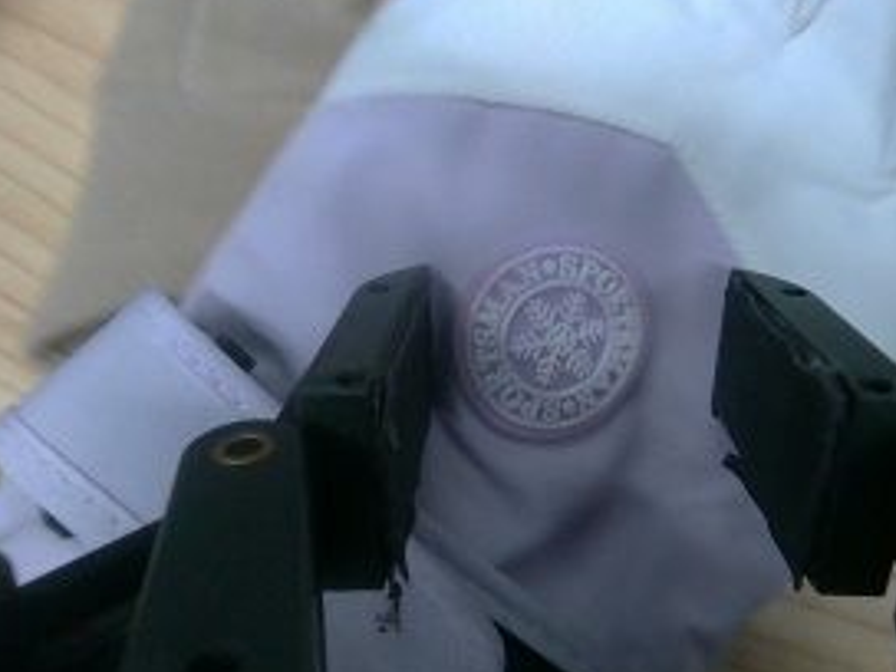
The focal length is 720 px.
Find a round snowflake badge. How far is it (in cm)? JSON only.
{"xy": [558, 340], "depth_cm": 10.4}
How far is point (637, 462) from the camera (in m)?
0.105
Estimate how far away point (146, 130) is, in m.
0.152
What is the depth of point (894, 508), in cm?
7.2
